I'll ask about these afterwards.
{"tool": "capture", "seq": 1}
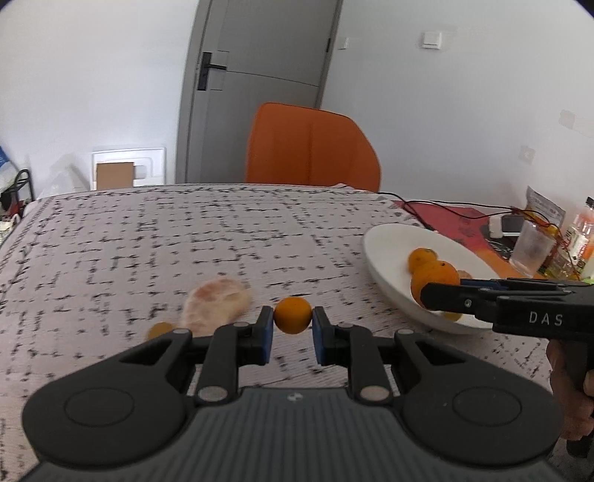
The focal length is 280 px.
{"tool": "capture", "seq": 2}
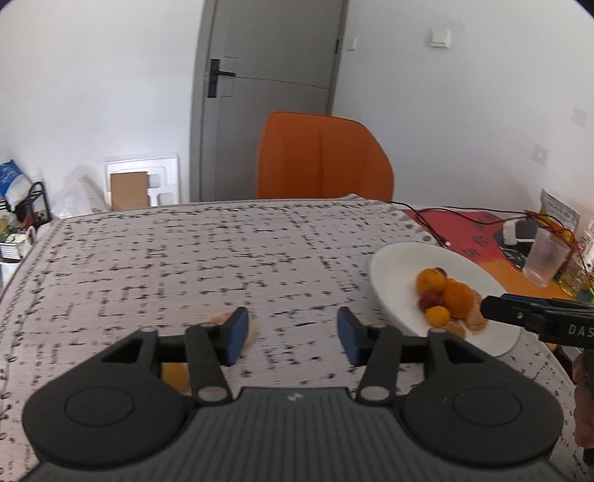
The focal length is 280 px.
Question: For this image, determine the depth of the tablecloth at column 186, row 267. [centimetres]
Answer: ~31.0 centimeters

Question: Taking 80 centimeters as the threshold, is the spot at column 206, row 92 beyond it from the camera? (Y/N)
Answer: Y

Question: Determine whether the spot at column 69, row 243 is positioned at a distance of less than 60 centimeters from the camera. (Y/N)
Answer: Y

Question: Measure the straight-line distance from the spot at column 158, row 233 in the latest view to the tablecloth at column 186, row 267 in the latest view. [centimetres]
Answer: ~10.2 centimeters

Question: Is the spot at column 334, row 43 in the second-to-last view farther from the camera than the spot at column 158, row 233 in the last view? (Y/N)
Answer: Y

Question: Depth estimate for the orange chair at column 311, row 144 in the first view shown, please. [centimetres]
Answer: ~81.9 centimeters

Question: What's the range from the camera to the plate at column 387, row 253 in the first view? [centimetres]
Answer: ~33.4 centimeters

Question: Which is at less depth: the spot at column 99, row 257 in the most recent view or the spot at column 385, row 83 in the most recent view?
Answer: the spot at column 99, row 257 in the most recent view

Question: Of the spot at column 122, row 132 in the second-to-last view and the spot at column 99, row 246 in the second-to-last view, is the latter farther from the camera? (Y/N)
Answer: N

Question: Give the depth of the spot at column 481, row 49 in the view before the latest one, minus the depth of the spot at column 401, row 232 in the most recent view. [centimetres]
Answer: 16.8 centimeters

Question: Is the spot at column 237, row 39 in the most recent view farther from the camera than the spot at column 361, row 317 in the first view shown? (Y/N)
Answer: Y

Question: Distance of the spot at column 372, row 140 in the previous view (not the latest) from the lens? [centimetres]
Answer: ~129.5 centimeters

